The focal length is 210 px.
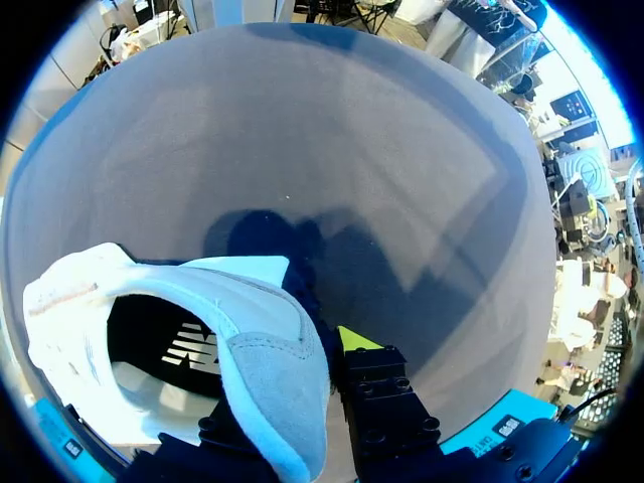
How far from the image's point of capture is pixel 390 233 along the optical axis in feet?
0.568

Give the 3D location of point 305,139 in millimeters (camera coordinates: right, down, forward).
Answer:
(-12, -90, 163)

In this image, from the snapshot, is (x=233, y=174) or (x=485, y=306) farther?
(x=485, y=306)

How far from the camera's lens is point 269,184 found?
155 millimetres

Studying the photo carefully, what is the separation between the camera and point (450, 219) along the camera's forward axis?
0.189 metres

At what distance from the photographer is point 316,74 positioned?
0.553 feet

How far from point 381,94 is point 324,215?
159mm

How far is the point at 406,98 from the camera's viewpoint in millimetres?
190

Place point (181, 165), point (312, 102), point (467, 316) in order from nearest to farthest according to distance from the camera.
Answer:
point (181, 165), point (312, 102), point (467, 316)

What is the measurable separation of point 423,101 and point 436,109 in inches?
0.84

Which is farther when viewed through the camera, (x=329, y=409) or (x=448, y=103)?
(x=448, y=103)

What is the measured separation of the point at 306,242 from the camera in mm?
158

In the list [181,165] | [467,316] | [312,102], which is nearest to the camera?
[181,165]

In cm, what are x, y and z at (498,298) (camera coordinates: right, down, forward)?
(24.2, 7.1, 20.7)

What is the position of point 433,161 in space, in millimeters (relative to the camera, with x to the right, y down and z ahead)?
(119, -90, 190)

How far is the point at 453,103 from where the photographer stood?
0.689 feet

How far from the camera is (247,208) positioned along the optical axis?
5.94 inches

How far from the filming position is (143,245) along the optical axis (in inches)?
5.15

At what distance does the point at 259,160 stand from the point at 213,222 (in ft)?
0.197

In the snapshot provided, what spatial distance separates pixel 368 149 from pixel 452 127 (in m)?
0.145

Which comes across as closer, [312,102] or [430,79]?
[312,102]

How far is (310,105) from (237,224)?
12.7 cm

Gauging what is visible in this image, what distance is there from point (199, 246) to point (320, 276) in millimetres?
95
